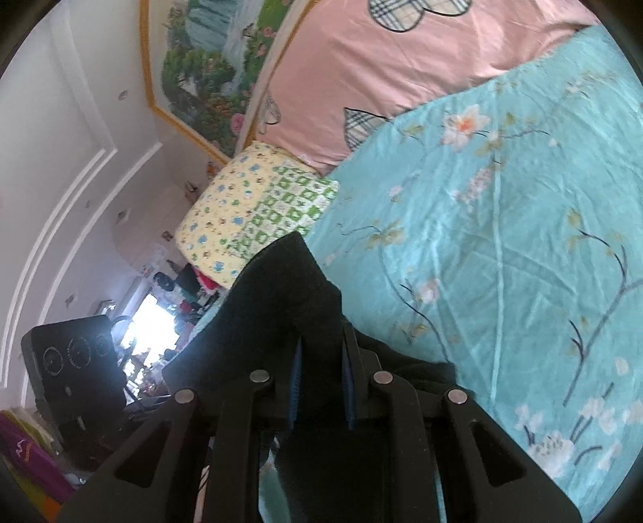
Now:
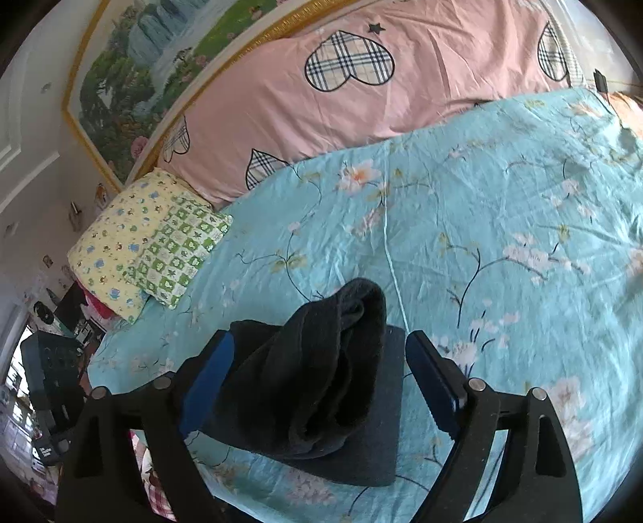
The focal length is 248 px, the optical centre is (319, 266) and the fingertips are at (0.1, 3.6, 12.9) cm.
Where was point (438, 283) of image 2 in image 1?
[560, 303]
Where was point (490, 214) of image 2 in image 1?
[636, 184]
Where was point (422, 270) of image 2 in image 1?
[540, 273]
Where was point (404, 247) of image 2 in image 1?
[520, 228]
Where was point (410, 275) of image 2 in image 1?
[523, 279]
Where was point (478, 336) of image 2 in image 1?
[585, 431]
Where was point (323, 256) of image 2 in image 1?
[421, 232]
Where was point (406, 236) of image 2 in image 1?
[524, 209]
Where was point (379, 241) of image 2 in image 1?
[487, 214]
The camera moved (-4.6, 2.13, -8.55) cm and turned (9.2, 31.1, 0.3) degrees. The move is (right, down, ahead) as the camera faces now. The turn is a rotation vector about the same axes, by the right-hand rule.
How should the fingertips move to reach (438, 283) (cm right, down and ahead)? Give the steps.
Same point in image 1: (560, 303)
Lens distortion: too large to triangulate
Depth by eye ≈ 22.0 cm
Right of the camera ≈ 11.5 cm
Down from the camera ≈ 1.6 cm
From the fingertips = (right, down, depth) − fingertips = (11.5, 1.6, 22.0) − (0.1, 3.6, 12.9) = (11.4, -2.0, 9.1) cm
Between the fingers? no
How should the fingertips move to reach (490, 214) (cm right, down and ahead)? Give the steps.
Same point in image 1: (636, 184)
Lens distortion: too large to triangulate
Depth by eye ≈ 23.0 cm
Right of the camera ≈ 19.6 cm
Down from the camera ≈ -5.9 cm
From the fingertips = (right, down, depth) − fingertips = (19.6, -5.9, 23.0) − (0.1, 3.6, 12.9) = (19.5, -9.5, 10.1) cm
Between the fingers? no
